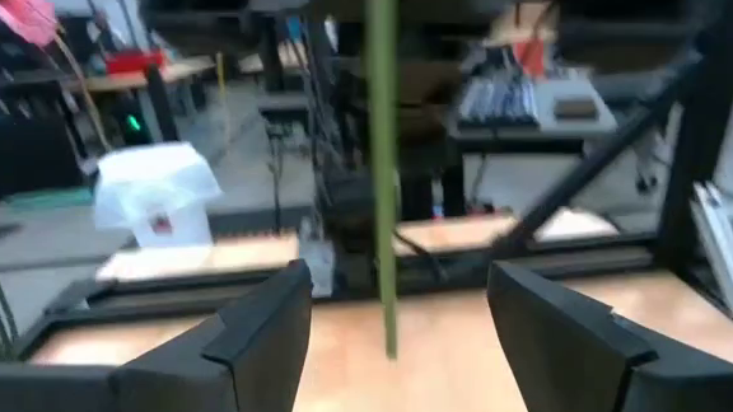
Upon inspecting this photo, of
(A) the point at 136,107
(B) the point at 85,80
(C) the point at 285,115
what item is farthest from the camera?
(A) the point at 136,107

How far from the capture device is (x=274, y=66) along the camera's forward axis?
39.13 inches

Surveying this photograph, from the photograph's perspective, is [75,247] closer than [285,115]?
No

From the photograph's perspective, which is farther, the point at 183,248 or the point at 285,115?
the point at 285,115

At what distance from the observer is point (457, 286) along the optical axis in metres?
0.47

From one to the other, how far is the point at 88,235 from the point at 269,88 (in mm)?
2466

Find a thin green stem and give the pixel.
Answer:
[381, 173]

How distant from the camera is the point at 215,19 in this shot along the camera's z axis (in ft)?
0.48

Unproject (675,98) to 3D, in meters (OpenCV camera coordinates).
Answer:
(0.293, -0.102, 0.392)

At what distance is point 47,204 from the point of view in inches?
132.66

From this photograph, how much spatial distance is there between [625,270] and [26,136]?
4.11 meters

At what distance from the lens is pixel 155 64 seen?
11.569ft

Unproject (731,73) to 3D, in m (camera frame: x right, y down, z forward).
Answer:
(0.333, -0.121, 0.378)

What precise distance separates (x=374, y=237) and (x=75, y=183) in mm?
3843

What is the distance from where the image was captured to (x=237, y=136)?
4.46 metres

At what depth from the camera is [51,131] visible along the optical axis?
3235mm

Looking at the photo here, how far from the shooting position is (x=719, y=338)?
374mm

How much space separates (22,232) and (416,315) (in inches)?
140.80
